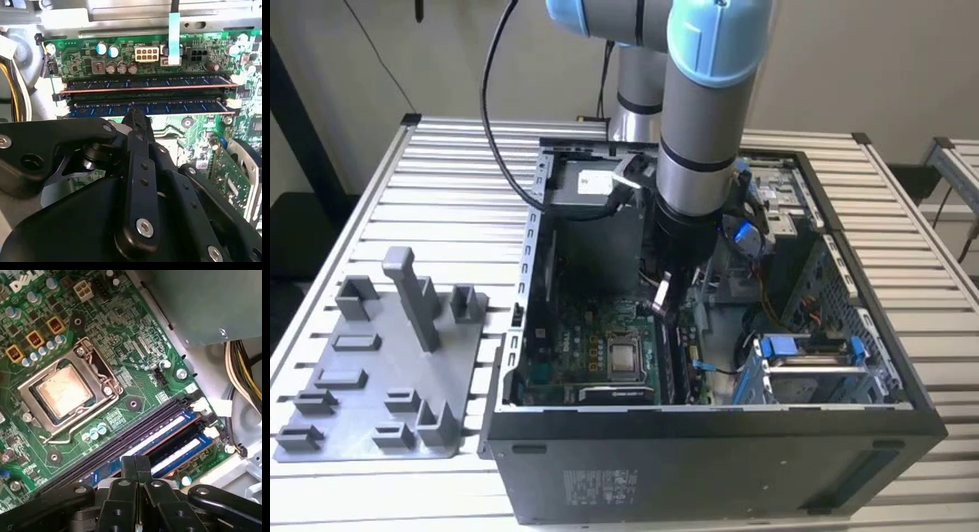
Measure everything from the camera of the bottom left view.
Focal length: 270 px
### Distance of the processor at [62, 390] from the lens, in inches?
7.7

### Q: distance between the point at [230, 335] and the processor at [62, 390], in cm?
12.0

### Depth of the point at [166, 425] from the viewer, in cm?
20.0

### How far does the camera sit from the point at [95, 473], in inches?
7.8

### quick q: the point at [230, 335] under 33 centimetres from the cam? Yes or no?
yes

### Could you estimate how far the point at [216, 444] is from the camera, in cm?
22.1

